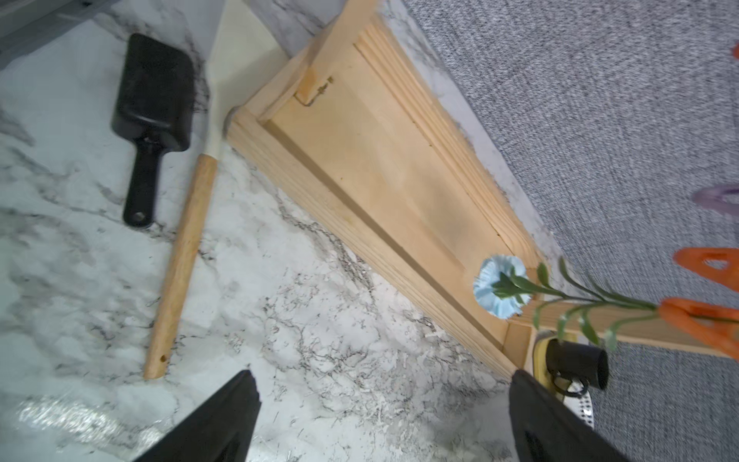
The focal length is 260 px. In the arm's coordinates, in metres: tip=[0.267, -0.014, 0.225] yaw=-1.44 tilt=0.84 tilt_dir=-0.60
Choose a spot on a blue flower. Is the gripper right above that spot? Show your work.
Blue flower: pixel (501, 263)
Going straight down, the gripper lands at: (256, 310)
Offset right in the image ≈ 0.225 m
Offset up in the image ≈ 0.043 m
Image right, in the arm's axes = (cos(yaw), sin(yaw)) = (cos(-1.44), sin(-1.44)) = (0.130, -0.991)
Image up, in the arm's axes = (-sin(yaw), cos(yaw)) = (0.991, 0.130)
Move = offset right × image right + offset up × image up = 0.225 × (0.130, -0.991) + 0.043 × (0.991, 0.130) = (0.072, -0.217) m
New position = tip + move = (0.267, -0.014) + (0.072, -0.217) = (0.339, -0.231) m
Length of the move = √(0.072² + (-0.217)²) = 0.229 m
Lined up (within 0.02 m)? 0.229 ≥ 0.02, so no
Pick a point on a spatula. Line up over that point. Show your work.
Spatula: pixel (247, 58)
Going straight down, the gripper lands at: (256, 310)
Offset right in the image ≈ -0.024 m
Offset up in the image ≈ 0.230 m
Image right, in the arm's axes = (cos(yaw), sin(yaw)) = (cos(-1.44), sin(-1.44)) = (0.130, -0.991)
Image up, in the arm's axes = (-sin(yaw), cos(yaw)) = (0.991, 0.130)
Move = offset right × image right + offset up × image up = -0.024 × (0.130, -0.991) + 0.230 × (0.991, 0.130) = (0.225, 0.054) m
New position = tip + move = (0.267, -0.014) + (0.225, 0.054) = (0.492, 0.040) m
Length of the move = √(0.225² + 0.054²) = 0.231 m
Lined up before the move (within 0.02 m)? 0.231 ≥ 0.02, so no
